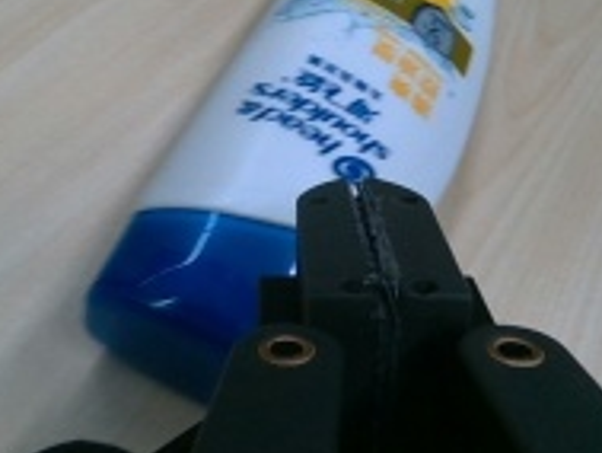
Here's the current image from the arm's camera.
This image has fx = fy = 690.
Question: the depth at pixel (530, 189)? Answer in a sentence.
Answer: Relative to the camera, pixel (530, 189) sits at a depth of 203 mm.

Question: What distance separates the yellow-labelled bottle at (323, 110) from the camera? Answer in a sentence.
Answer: The depth of the yellow-labelled bottle at (323, 110) is 152 mm.

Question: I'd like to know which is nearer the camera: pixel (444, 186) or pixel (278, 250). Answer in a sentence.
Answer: Weighing pixel (444, 186) against pixel (278, 250) for camera distance, the nearer is pixel (278, 250).

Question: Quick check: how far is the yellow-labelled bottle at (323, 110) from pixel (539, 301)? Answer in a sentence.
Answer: Measured in 3D, the distance from the yellow-labelled bottle at (323, 110) to pixel (539, 301) is 80 mm.

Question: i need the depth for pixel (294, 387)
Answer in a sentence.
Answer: Pixel (294, 387) has a depth from the camera of 66 mm.

